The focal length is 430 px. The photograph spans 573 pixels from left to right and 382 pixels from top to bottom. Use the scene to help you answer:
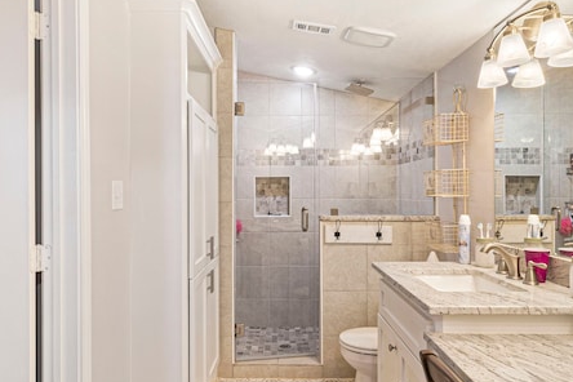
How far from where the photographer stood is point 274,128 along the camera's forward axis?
3.46m

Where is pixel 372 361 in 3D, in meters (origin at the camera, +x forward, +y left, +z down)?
(2.32, -0.47, 0.93)

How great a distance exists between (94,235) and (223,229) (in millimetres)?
1342

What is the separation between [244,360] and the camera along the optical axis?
9.61 ft

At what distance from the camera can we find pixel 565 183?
1725 mm

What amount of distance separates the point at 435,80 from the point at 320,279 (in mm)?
1618

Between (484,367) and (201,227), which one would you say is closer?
(484,367)

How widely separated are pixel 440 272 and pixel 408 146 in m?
1.51

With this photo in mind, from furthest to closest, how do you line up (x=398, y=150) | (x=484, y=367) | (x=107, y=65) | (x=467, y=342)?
(x=398, y=150) > (x=107, y=65) > (x=467, y=342) > (x=484, y=367)

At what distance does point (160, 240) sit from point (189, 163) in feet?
1.27

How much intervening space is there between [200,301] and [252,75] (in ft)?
6.76

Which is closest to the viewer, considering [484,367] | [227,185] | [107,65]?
[484,367]

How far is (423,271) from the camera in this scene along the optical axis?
6.51 ft

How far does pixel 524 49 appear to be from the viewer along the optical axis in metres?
1.91

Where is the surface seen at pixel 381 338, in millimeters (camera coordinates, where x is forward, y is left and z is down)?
(1991, -440, 690)

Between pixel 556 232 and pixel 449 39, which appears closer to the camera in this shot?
pixel 556 232

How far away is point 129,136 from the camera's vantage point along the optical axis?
193 cm

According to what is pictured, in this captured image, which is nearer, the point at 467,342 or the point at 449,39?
the point at 467,342

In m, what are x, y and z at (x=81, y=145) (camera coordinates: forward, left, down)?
(1.45, 0.70, -0.15)

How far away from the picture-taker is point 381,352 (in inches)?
78.5

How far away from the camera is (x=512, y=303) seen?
1.38m

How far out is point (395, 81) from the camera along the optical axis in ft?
11.0

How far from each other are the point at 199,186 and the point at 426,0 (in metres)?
1.44
